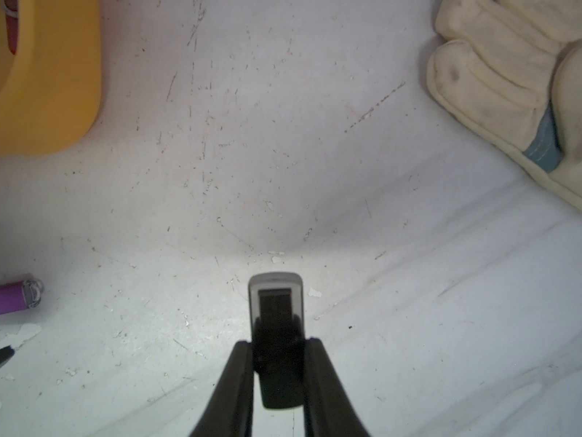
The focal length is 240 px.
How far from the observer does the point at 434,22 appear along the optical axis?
0.587 ft

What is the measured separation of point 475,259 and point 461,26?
0.500 ft

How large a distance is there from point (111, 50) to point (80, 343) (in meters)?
0.186

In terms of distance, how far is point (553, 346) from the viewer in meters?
0.206

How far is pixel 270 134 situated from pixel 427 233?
0.133 metres

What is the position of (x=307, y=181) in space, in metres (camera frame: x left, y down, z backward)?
(-0.011, -0.025, -0.174)

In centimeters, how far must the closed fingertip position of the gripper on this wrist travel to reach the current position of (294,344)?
2.3

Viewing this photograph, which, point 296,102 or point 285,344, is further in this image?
point 296,102

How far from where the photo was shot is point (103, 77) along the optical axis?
0.153 meters

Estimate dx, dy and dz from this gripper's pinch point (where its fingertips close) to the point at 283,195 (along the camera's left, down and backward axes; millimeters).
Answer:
(1, -65, -77)

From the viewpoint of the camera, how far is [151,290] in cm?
16.5

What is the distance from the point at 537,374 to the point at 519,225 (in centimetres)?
11.2

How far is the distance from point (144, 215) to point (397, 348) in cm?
20.4

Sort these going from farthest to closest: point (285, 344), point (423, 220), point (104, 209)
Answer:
1. point (423, 220)
2. point (104, 209)
3. point (285, 344)

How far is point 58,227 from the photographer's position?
155 millimetres

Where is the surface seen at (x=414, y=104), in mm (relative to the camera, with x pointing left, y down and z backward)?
(-88, -77, -181)

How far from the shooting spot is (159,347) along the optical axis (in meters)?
0.168

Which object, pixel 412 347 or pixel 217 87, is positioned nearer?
pixel 217 87

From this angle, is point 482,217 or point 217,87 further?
point 482,217

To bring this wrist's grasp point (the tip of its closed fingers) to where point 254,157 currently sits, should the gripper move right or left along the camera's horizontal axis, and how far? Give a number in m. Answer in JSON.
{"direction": "left", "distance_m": 0.020}

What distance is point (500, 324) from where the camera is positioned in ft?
0.655

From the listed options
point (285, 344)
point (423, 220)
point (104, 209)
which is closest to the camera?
point (285, 344)

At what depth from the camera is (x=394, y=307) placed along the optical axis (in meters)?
0.188

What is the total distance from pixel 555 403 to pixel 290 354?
0.266 meters

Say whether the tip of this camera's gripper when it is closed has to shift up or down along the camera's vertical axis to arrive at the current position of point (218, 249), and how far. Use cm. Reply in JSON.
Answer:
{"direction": "up", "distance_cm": 2.9}

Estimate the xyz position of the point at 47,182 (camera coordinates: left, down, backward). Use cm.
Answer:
(16.3, -2.3, -15.3)

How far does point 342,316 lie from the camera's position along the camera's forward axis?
0.184 metres
